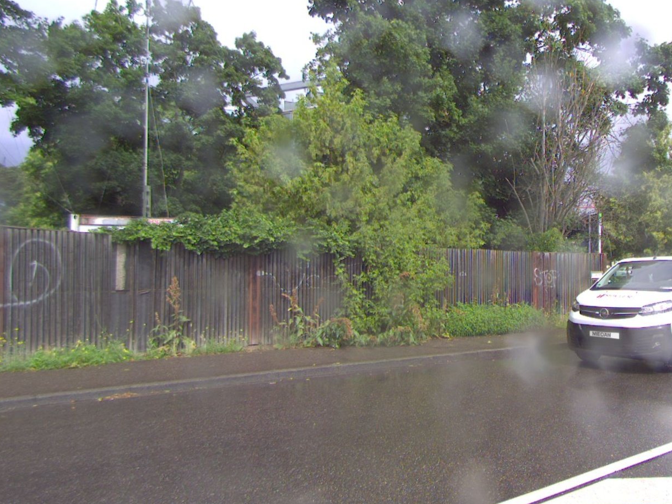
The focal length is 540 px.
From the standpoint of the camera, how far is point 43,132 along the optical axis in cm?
2735

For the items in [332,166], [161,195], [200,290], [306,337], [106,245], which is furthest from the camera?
[161,195]

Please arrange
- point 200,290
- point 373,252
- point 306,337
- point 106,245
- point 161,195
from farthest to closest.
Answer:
point 161,195 > point 373,252 > point 306,337 > point 200,290 > point 106,245

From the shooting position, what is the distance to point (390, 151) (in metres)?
14.8

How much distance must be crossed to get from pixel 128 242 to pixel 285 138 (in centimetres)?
546

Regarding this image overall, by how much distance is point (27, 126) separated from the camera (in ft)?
94.8

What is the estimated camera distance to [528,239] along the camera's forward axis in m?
15.9

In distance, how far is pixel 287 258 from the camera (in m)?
11.2

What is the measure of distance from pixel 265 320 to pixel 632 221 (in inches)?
1394

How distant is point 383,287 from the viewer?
449 inches

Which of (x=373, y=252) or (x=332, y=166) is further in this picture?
(x=332, y=166)

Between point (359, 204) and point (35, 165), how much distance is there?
38.0 metres

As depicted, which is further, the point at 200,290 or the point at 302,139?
the point at 302,139

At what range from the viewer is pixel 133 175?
82.0ft

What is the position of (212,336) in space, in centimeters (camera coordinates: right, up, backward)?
(-222, -149, -1035)

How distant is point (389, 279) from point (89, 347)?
560cm

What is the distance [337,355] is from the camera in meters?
10.8

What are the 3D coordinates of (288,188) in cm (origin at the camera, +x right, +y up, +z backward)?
(-112, 149, -1347)

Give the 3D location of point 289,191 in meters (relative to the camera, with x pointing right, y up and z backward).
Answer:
(-1.25, 1.62, -15.38)

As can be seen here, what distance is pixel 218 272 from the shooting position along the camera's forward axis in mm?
10511

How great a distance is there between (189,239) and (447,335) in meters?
5.62

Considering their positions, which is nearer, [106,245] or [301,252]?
[106,245]

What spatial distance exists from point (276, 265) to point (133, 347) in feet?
9.70
